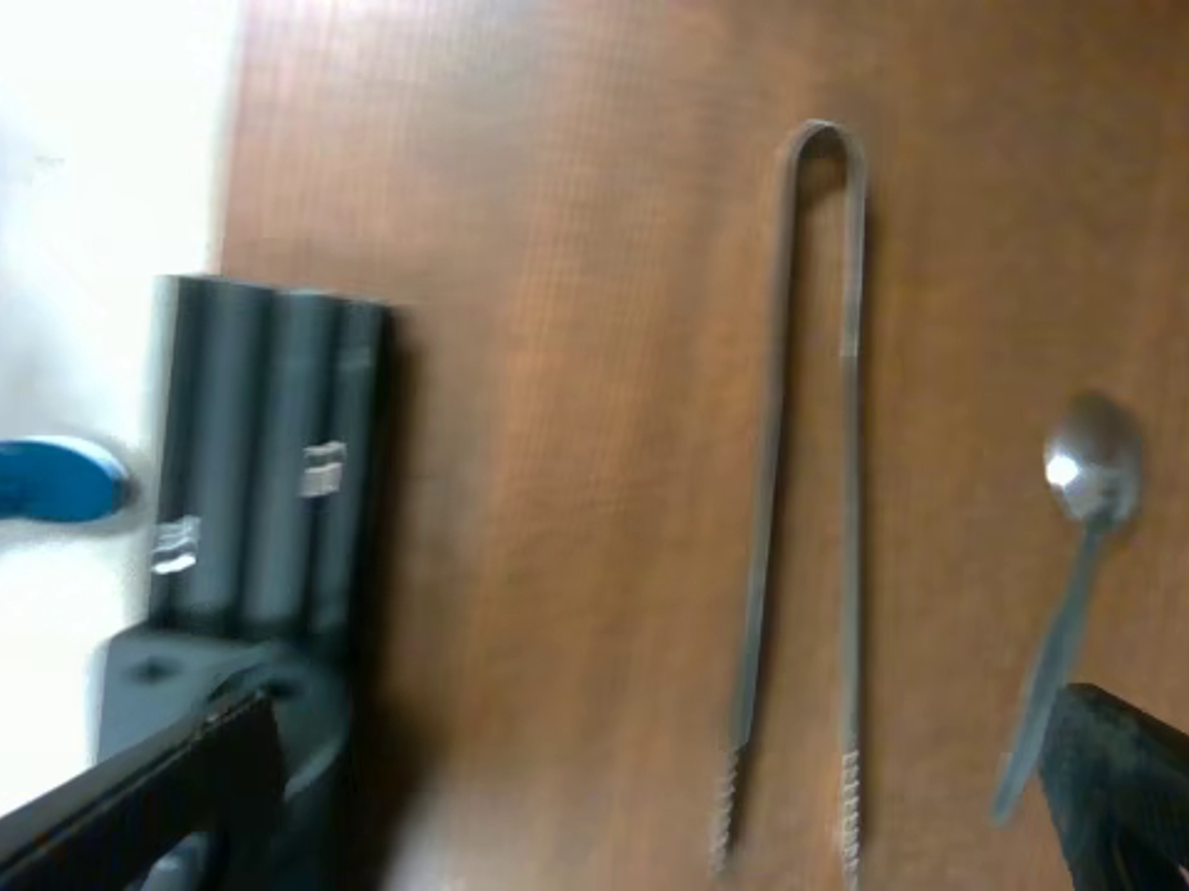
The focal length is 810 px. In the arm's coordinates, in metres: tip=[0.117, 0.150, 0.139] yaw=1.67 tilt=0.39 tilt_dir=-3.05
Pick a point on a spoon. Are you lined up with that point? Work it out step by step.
Spoon: pixel (1093, 444)
Going straight down, the gripper lands at: (665, 527)
Gap right in the image ≈ 0.129 m
Gap up in the image ≈ 0.026 m
Image right, in the arm's axes = (cos(yaw), sin(yaw)) = (cos(1.67), sin(1.67)) = (-0.099, 0.995)
Image up, in the arm's axes = (-sin(yaw), cos(yaw)) = (-0.995, -0.099)
Move = gap right * image right + gap up * image up = 0.129 * (-0.099, 0.995) + 0.026 * (-0.995, -0.099) = (-0.039, 0.126) m
Goal = tip + move = (0.117, 0.150) + (-0.039, 0.126) = (0.078, 0.276) m
Length of the move = sqrt((-0.039)^2 + 0.126^2) = 0.132 m
Lined up (within 0.02 m)? 0.132 >= 0.02, so no
